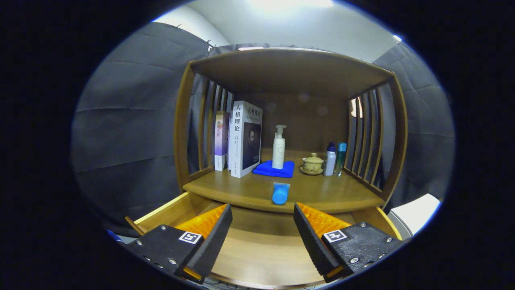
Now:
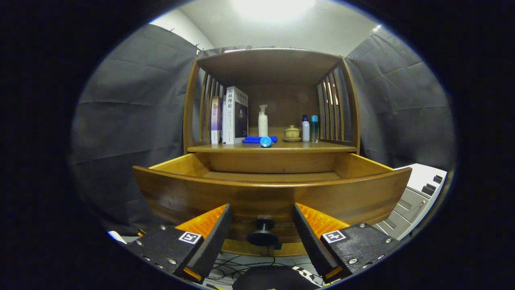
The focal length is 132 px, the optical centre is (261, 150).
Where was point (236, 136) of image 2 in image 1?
[244, 166]
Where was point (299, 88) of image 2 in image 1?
[327, 102]
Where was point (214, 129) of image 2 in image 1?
[218, 154]
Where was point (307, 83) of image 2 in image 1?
[337, 96]
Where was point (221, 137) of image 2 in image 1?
[227, 164]
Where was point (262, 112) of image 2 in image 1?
[279, 135]
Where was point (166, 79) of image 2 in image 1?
[172, 80]
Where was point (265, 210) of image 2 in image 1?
out of view
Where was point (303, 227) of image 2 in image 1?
on the gripper
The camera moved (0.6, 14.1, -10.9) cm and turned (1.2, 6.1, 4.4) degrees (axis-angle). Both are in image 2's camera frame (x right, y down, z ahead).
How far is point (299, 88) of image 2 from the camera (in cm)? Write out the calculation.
Same point in image 1: (327, 102)
Lens distortion: too large to triangulate
Depth by eye ≈ 64.3 cm
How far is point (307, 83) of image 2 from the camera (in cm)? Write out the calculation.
Same point in image 1: (337, 96)
Lens distortion: too large to triangulate
Depth by eye ≈ 60.2 cm
